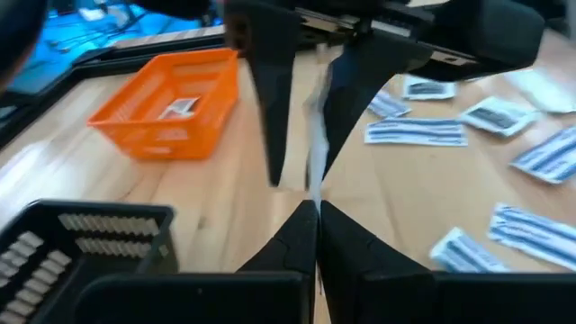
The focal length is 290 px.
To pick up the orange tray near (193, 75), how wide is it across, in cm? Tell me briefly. Close to 14.1 cm.
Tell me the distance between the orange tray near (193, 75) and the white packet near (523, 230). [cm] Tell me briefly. Somewhere around 37.9 cm.
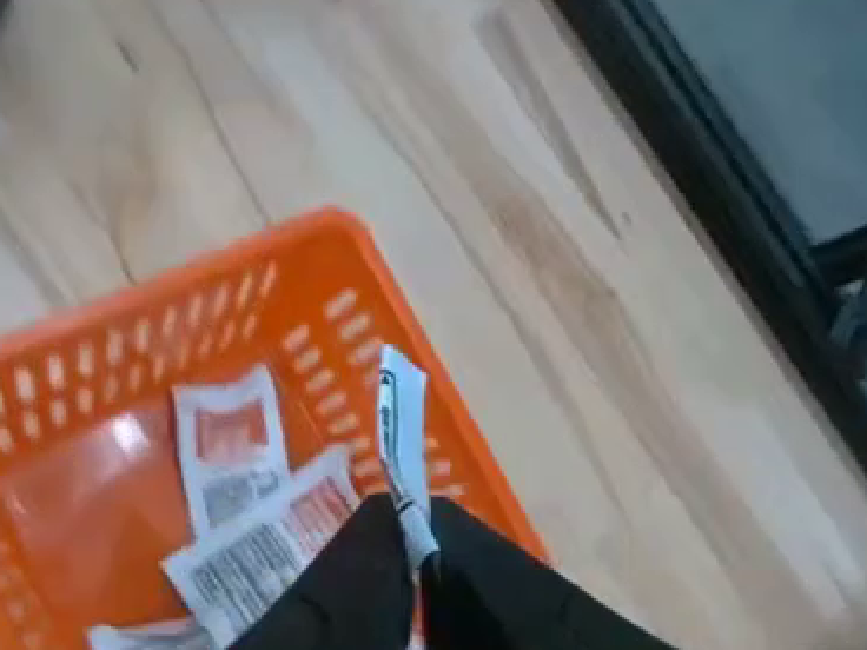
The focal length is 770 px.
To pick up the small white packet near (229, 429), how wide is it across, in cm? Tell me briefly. Close to 2.9 cm.
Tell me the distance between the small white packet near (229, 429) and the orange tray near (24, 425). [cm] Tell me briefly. Somewhere around 5.6 cm.
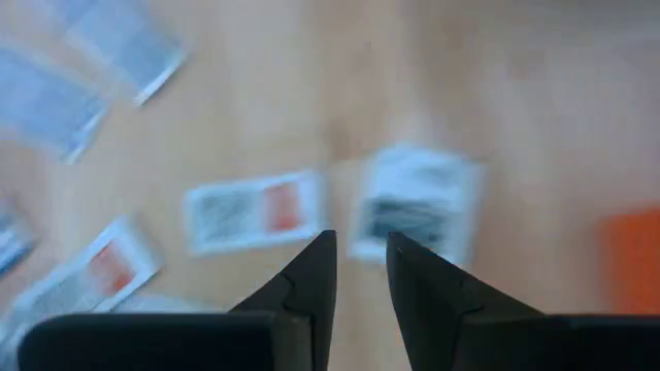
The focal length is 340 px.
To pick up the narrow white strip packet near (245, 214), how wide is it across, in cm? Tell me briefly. Close to 3.1 cm.
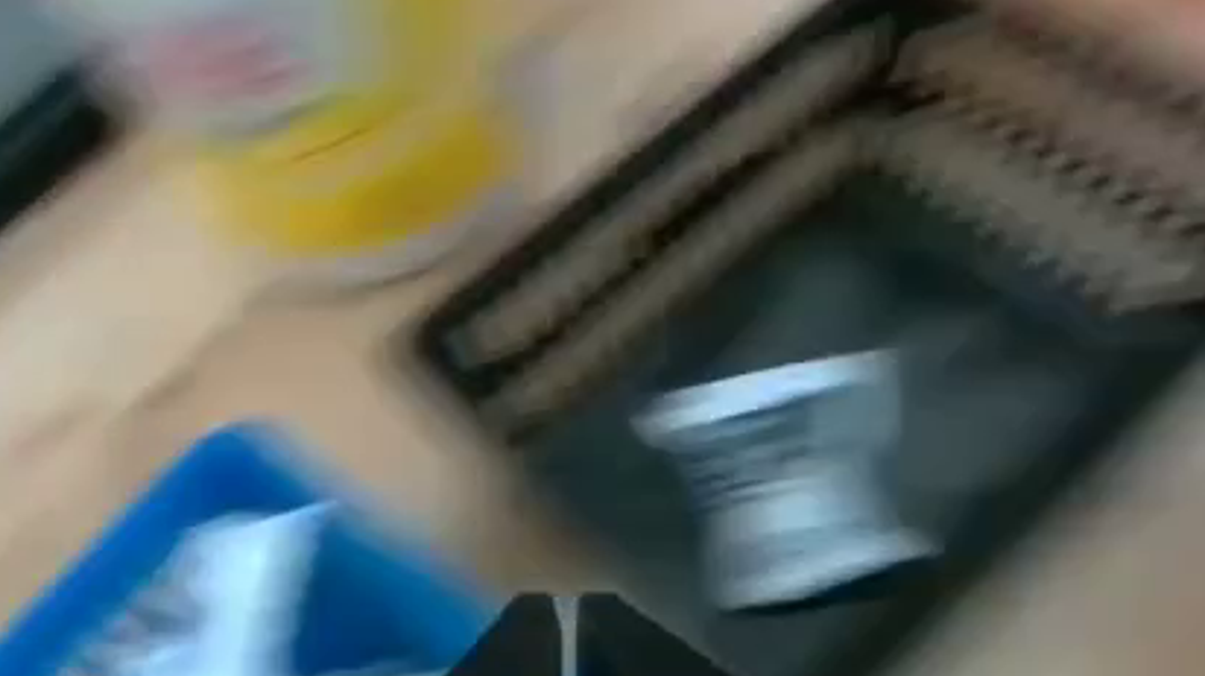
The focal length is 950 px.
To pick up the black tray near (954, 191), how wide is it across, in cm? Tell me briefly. Close to 14.9 cm.
